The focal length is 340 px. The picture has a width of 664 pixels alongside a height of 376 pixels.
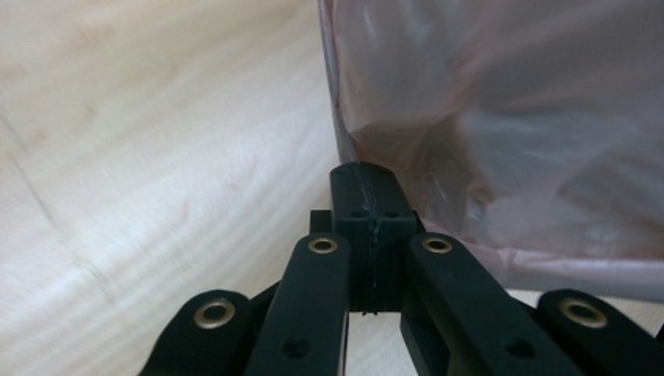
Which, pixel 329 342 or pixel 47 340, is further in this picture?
pixel 47 340

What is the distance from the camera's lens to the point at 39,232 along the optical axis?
0.198m

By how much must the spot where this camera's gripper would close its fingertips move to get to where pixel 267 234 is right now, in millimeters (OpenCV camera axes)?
(-51, 27, 102)

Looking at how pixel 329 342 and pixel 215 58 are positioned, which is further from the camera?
pixel 215 58

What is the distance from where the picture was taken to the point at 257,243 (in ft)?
0.690

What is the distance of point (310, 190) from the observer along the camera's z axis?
0.751 feet

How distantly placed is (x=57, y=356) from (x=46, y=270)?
4.8 centimetres

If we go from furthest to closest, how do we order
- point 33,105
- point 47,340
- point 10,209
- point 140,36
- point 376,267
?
point 140,36
point 33,105
point 10,209
point 47,340
point 376,267

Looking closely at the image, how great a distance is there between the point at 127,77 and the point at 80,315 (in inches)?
6.46

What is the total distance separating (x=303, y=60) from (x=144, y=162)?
0.463 feet

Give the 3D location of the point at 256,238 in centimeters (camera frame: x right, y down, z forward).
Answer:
(-4.7, 3.2, 21.1)

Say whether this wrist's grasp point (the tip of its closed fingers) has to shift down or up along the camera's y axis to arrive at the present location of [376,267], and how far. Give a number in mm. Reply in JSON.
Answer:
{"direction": "down", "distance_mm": 19}

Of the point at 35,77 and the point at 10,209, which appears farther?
the point at 35,77

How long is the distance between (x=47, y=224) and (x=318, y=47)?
8.85 inches

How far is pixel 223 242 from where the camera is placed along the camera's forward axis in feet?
0.683

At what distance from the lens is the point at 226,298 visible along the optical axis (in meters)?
0.065

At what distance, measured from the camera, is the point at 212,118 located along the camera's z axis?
0.242 metres

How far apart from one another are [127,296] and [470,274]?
0.633 feet

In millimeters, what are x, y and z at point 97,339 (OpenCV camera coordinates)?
(-125, 81, 180)

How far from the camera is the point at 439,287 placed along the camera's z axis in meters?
0.064

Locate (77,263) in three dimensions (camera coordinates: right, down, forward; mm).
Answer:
(-146, 44, 193)

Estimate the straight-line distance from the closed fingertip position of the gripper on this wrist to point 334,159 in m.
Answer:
0.131

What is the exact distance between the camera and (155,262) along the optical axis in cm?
19.9

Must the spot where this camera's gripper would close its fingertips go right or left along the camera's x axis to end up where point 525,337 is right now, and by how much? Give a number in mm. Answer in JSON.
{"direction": "right", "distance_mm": 20}

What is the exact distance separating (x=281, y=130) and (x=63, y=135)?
5.64 inches

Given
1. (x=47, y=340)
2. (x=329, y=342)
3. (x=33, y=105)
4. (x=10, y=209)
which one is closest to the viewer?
(x=329, y=342)

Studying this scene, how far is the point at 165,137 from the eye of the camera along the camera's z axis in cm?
23.2
